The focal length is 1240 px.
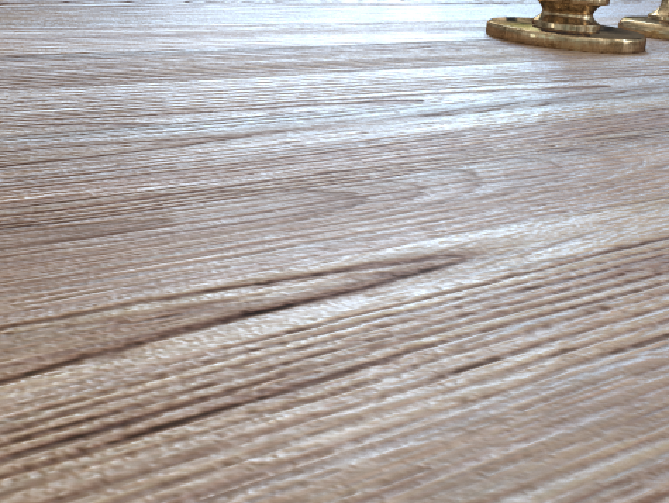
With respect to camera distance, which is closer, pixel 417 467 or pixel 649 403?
pixel 417 467

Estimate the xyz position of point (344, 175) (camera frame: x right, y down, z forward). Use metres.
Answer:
(0.00, -0.03, 0.43)

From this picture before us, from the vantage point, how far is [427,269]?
0.33m

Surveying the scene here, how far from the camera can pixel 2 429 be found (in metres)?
0.22

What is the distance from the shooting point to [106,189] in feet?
1.25

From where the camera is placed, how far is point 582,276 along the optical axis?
34 centimetres

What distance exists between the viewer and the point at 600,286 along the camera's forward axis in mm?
332

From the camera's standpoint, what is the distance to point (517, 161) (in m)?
0.48

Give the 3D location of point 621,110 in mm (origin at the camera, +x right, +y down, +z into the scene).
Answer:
(142, -70, 621)

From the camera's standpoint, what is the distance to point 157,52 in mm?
664

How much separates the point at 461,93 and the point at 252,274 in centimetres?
33

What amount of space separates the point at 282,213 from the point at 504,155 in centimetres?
14

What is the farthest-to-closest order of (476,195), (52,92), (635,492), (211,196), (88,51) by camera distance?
(88,51), (52,92), (476,195), (211,196), (635,492)

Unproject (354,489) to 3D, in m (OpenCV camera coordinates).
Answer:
(0.00, 0.04, 0.21)

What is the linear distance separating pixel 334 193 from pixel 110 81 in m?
0.20

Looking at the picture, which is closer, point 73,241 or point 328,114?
point 73,241

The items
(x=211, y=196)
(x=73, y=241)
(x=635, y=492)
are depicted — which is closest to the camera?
(x=635, y=492)

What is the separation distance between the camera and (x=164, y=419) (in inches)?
9.0

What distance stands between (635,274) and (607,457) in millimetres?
123

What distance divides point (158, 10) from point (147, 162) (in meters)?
0.45

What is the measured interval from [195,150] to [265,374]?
205 mm

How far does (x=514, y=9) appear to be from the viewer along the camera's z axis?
3.63 feet
